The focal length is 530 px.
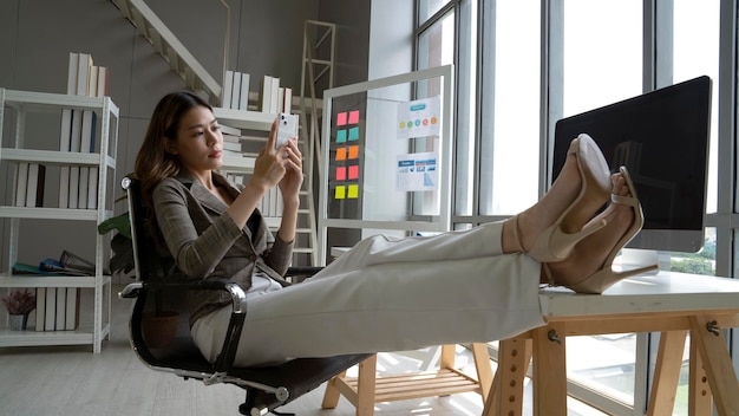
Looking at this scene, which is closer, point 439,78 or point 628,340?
point 628,340

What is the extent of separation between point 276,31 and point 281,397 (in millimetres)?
5746

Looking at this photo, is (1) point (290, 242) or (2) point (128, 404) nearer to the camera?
(1) point (290, 242)

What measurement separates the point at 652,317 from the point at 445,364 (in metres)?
1.37

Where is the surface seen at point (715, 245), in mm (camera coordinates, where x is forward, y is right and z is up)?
(1832, 1195, -128)

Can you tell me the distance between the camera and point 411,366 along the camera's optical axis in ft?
9.87

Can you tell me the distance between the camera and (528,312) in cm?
86

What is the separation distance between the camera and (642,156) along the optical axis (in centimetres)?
139

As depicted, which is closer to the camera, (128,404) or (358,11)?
(128,404)

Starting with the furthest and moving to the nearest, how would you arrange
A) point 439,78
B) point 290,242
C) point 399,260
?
point 439,78, point 290,242, point 399,260

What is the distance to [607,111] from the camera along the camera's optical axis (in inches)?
59.7

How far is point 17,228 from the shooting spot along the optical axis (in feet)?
10.1

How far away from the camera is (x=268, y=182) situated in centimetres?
139

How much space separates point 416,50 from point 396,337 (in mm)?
3721

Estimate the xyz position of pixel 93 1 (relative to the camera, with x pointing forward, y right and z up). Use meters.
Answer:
(5.70, -2.95, 2.21)

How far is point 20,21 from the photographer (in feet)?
18.2

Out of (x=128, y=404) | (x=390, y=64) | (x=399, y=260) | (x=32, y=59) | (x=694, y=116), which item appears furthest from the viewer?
(x=32, y=59)

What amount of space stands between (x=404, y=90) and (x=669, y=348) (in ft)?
7.43

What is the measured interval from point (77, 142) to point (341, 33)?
2.95 meters

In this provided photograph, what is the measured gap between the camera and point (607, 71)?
7.97ft

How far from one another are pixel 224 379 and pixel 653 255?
110cm

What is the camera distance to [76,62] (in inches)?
122

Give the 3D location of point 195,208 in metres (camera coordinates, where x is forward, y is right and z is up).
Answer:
(1.42, -0.46, 0.00)
